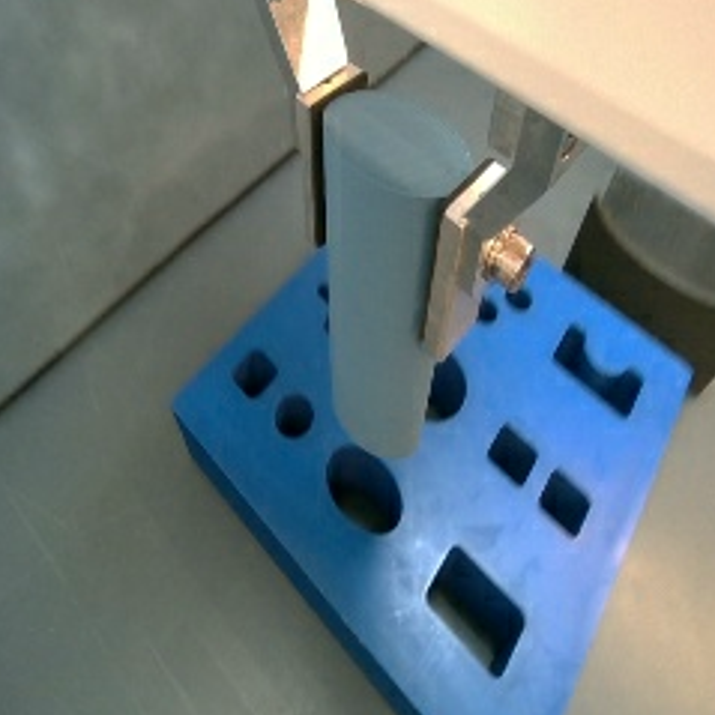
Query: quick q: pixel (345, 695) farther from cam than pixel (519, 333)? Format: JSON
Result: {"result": false}
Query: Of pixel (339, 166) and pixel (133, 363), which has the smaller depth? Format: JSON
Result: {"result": "pixel (339, 166)"}
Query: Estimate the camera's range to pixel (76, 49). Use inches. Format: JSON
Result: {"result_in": 13.0}
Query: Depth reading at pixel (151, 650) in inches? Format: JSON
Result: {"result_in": 9.9}
